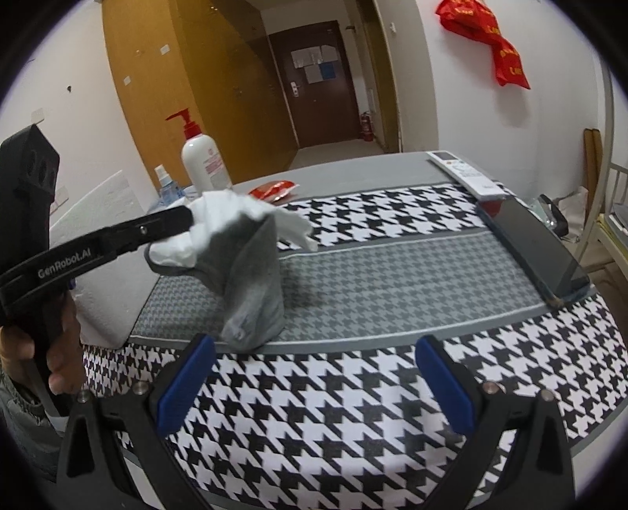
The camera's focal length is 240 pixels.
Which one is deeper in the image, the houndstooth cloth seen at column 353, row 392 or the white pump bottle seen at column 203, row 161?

Seen from the camera, of the white pump bottle seen at column 203, row 161 and the houndstooth cloth seen at column 353, row 392 the further one is the white pump bottle.

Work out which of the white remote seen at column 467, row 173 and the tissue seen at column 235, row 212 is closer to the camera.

From the camera's viewpoint, the closer of the white remote seen at column 467, row 173 and the tissue seen at column 235, row 212 is the tissue.

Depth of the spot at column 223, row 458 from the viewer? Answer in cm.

The scene depth at the spot at column 223, row 458 is 11.4 centimetres.

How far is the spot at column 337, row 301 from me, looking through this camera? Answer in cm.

The z-distance from the camera to the spot at column 337, row 301 is 19.7 centimetres.

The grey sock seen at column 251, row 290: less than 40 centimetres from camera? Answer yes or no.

Yes

